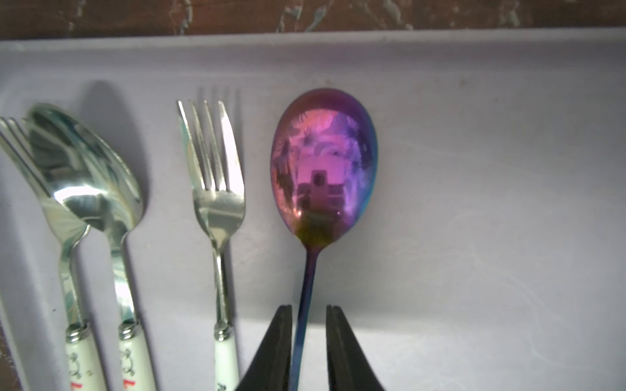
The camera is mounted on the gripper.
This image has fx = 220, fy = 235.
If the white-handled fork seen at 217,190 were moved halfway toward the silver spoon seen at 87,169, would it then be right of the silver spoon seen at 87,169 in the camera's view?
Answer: yes
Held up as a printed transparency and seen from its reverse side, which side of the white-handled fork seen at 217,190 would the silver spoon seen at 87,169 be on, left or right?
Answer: right
